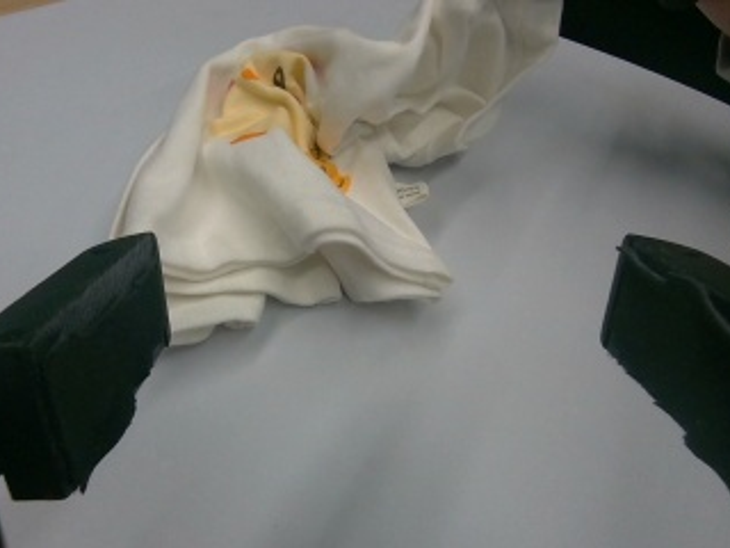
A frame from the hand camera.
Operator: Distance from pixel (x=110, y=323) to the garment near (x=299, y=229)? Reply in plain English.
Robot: My estimate is 5.1 inches.
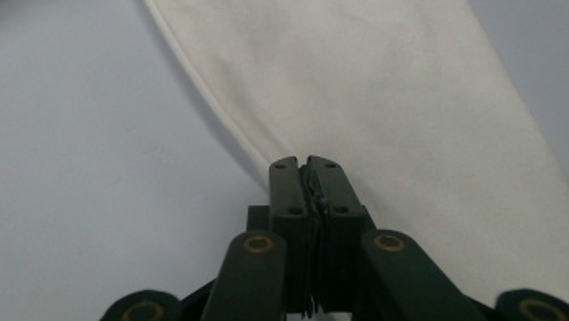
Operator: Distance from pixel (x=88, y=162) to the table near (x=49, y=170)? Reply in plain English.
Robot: My estimate is 0.5 inches.
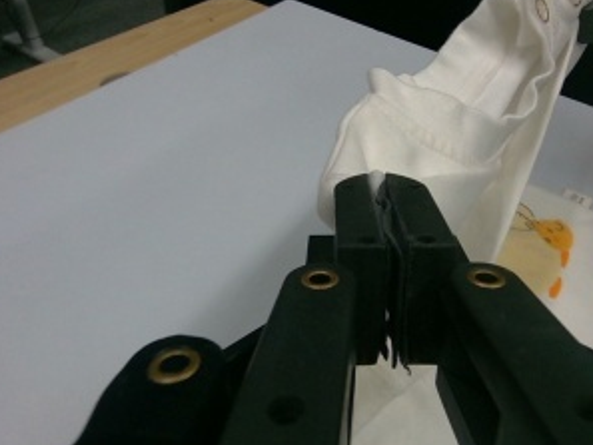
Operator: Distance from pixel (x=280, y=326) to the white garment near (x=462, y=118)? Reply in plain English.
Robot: My estimate is 4.5 inches.
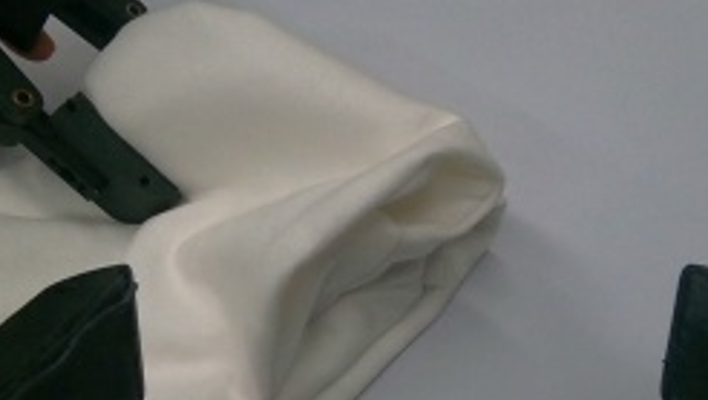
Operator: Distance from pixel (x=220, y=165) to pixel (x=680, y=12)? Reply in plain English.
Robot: My estimate is 7.0 inches.
